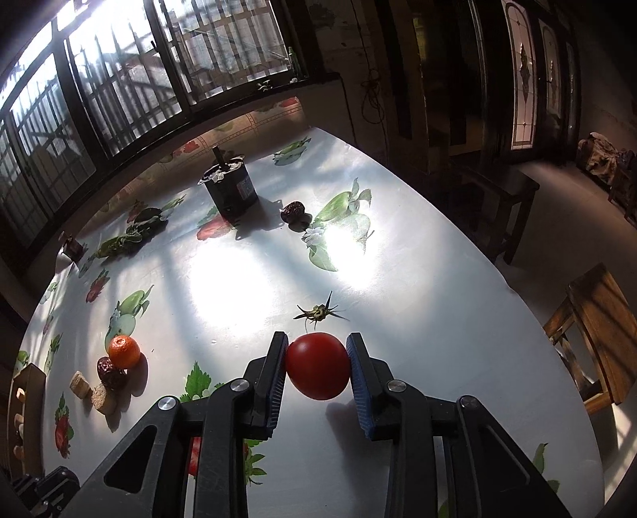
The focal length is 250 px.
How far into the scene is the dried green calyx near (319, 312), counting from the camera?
16.8 cm

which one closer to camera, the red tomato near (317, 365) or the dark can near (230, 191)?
The red tomato

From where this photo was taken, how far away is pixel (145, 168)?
93.0 cm

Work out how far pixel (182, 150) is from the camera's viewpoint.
45.9 cm

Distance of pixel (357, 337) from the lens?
11.0 cm

